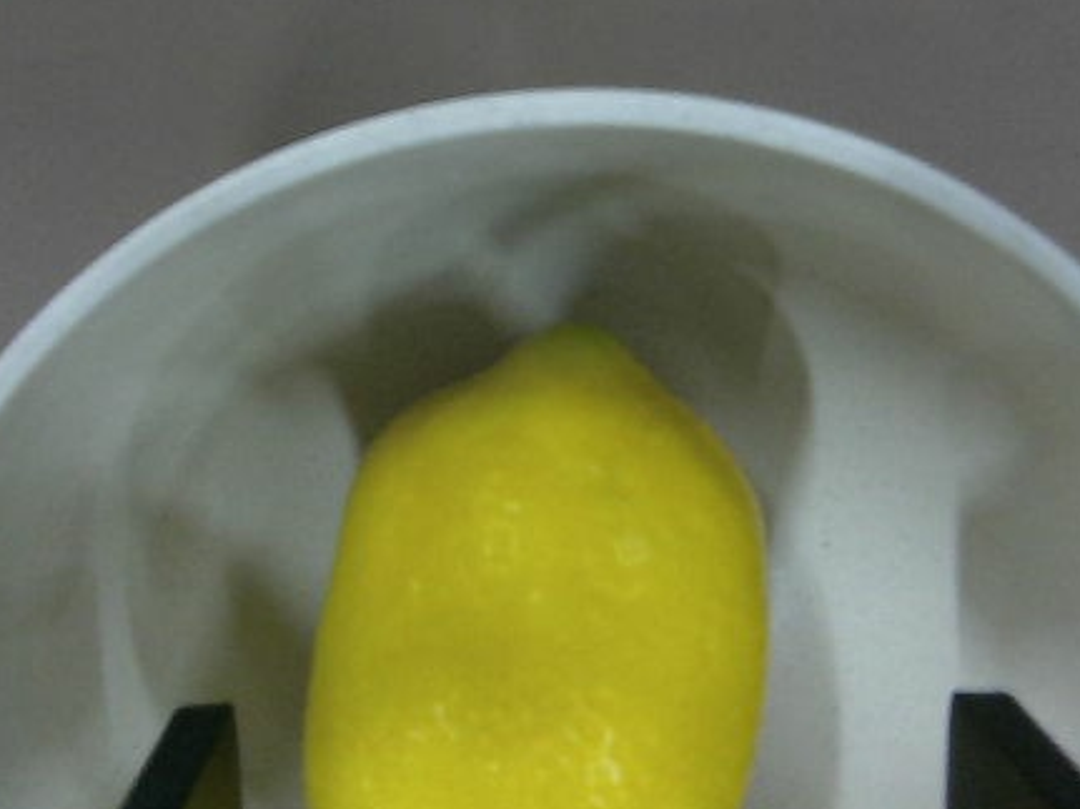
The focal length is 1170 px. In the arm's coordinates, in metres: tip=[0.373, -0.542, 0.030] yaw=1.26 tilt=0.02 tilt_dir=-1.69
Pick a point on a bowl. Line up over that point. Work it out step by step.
Bowl: at (21, 457)
Spot straight below the gripper: (584, 724)
Error right in the image ≈ -0.062 m
Error up in the image ≈ 0.046 m
Image right, in the arm's axes = (cos(yaw), sin(yaw)) = (cos(1.26), sin(1.26)) = (0.306, 0.952)
Image up, in the arm's axes = (-sin(yaw), cos(yaw)) = (-0.952, 0.306)
Move = error right × image right + error up × image up = -0.062 × (0.306, 0.952) + 0.046 × (-0.952, 0.306) = (-0.063, -0.045) m
New position = tip + move = (0.373, -0.542) + (-0.063, -0.045) = (0.310, -0.587) m
Length of the move = √((-0.063)² + (-0.045)²) = 0.077 m
Already lined up (within 0.02 m)? 0.077 ≥ 0.02, so no
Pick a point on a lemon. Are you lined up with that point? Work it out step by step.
Lemon: at (545, 644)
Spot straight below the gripper: (584, 724)
Error right in the image ≈ -0.006 m
Error up in the image ≈ 0.023 m
Image right, in the arm's axes = (cos(yaw), sin(yaw)) = (cos(1.26), sin(1.26)) = (0.306, 0.952)
Image up, in the arm's axes = (-sin(yaw), cos(yaw)) = (-0.952, 0.306)
Move = error right × image right + error up × image up = -0.006 × (0.306, 0.952) + 0.023 × (-0.952, 0.306) = (-0.024, 0.001) m
New position = tip + move = (0.373, -0.542) + (-0.024, 0.001) = (0.349, -0.541) m
Length of the move = √((-0.024)² + 0.001²) = 0.024 m
Lined up (within 0.02 m)? 0.024 ≥ 0.02, so no
